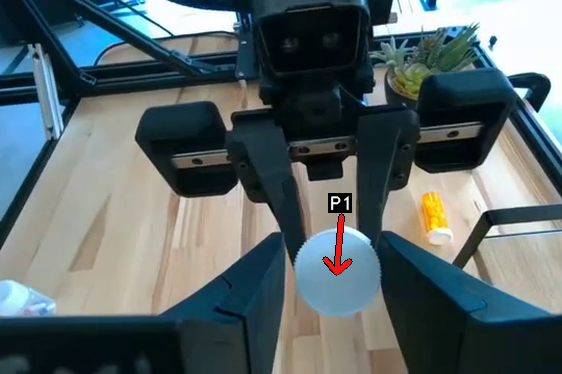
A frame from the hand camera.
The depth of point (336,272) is 10.0 cm.
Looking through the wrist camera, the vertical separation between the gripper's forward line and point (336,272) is 0.3 cm down.
